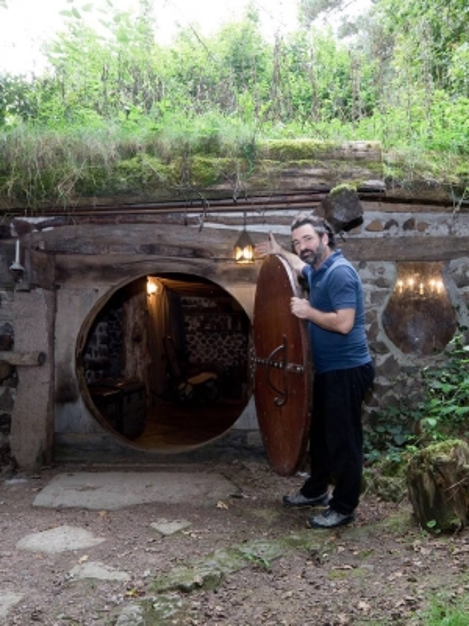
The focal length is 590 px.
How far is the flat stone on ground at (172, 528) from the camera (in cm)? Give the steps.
Opposite edges: (149, 524), (190, 525)
Actual size ≈ 24.7 cm
Apparent size = √((190 - 149)² + (525 - 524)²) = 41 px
Depth = focal length · actual size / apparent size = 590 · 24.7 / 41 = 355.4 cm
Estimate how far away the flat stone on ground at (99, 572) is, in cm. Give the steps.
Opposite edges: (68, 574), (130, 575)
Actual size ≈ 30.2 cm
Apparent size = √((130 - 68)² + (575 - 574)²) = 62 px
Depth = focal length · actual size / apparent size = 590 · 30.2 / 62 = 287.4 cm
